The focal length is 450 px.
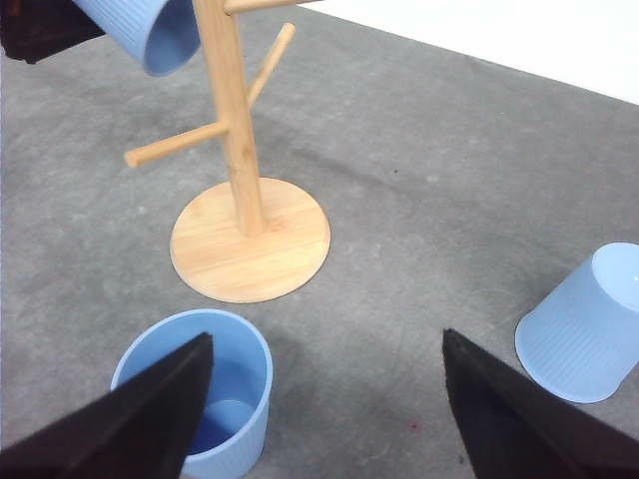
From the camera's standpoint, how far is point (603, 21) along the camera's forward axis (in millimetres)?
561

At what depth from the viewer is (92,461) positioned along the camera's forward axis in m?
0.07

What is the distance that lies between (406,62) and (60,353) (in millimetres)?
565

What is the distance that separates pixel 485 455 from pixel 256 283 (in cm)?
31.5

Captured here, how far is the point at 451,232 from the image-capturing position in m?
0.45

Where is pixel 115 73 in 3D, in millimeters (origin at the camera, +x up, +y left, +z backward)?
(227, 293, -626)

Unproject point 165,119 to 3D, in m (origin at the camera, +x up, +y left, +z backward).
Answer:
(0.148, 0.202, -0.562)

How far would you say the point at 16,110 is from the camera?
568mm

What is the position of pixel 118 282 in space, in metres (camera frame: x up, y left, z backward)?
(-0.040, 0.188, -0.406)

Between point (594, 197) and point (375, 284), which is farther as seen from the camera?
point (594, 197)

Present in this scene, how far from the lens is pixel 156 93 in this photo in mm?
597

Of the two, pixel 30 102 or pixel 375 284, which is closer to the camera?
pixel 375 284

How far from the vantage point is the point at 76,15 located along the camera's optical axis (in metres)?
0.26

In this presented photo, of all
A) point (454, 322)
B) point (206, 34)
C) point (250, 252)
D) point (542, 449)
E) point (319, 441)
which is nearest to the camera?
point (542, 449)

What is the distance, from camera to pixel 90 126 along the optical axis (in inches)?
21.64

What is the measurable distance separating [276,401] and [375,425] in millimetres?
76

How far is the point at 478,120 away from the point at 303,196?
0.864ft

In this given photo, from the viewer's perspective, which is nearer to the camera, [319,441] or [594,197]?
[319,441]

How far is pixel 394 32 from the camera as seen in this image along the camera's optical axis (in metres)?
0.72

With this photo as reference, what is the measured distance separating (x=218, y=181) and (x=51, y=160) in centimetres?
19.2

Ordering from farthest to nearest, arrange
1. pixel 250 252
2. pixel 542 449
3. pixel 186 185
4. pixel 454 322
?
1. pixel 186 185
2. pixel 250 252
3. pixel 454 322
4. pixel 542 449

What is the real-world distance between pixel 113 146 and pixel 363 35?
1.358 feet

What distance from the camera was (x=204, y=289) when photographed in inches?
15.57
